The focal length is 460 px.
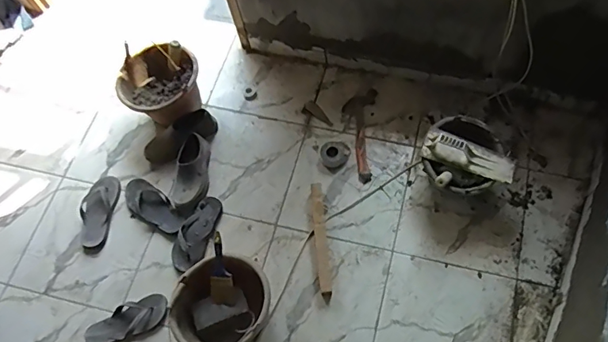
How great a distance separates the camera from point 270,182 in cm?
164.8

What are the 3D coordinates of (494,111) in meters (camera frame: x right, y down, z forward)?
(0.717, -0.222, 1.686)

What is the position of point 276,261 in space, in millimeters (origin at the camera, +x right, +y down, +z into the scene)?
(-86, 301, 1506)

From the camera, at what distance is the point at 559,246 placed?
1.425 meters

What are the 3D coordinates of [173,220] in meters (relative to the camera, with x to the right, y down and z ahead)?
(-0.439, 0.172, 1.600)

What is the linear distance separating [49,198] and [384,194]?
46.85 inches

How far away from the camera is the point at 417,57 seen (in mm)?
1677

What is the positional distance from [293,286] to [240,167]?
1.564 ft

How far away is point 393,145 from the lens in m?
1.674

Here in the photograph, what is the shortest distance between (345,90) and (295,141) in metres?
0.290

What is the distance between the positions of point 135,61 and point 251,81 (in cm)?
41.5

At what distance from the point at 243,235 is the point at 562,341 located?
102.3 centimetres

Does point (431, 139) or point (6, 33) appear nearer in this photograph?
point (431, 139)

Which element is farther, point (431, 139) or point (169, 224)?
point (169, 224)

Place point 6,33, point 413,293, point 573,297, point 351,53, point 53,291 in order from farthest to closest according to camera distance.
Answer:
point 6,33 → point 351,53 → point 53,291 → point 413,293 → point 573,297

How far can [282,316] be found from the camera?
4.685 feet

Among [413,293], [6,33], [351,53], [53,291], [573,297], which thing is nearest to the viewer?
[573,297]

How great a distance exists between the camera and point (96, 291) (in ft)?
5.087

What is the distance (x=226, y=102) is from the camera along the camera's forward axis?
1.839 meters

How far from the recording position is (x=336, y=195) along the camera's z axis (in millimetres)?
1600

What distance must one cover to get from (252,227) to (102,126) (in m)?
0.735

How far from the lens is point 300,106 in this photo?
5.832 ft

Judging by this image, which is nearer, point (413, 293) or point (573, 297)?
point (573, 297)
